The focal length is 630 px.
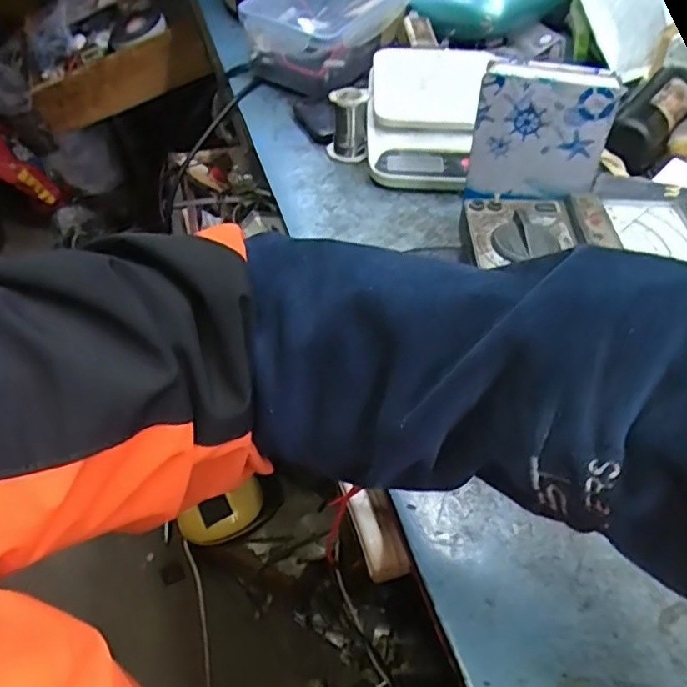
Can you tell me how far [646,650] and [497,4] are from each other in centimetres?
69.7

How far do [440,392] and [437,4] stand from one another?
66.5cm

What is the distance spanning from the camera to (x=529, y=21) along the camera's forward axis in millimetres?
755

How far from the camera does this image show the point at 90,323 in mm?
214

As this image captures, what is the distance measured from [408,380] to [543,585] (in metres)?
0.200

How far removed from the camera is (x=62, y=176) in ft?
5.209

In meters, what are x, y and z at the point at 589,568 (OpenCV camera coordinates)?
(0.142, 0.130, 0.362)

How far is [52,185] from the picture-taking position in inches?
63.47

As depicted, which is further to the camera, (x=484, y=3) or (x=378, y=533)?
(x=484, y=3)

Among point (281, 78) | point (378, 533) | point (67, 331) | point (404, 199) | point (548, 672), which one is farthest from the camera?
point (281, 78)

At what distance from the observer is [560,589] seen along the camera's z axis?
35.4 cm

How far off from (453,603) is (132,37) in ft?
3.230

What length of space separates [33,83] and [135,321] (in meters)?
0.959

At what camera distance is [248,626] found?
113.2cm

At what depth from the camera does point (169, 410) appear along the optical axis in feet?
0.734

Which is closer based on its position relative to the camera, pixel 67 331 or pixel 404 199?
pixel 67 331

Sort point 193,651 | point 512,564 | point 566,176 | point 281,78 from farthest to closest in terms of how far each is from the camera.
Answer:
1. point 193,651
2. point 281,78
3. point 566,176
4. point 512,564

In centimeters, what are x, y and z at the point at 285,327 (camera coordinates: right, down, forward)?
(-2.3, -0.6, 24.9)

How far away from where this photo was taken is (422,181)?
588mm

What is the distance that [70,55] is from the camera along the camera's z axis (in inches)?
37.78

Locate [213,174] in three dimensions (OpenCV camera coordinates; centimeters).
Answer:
(-16.4, -21.3, 79.0)

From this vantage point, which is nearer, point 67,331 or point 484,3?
point 67,331

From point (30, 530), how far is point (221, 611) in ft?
3.451
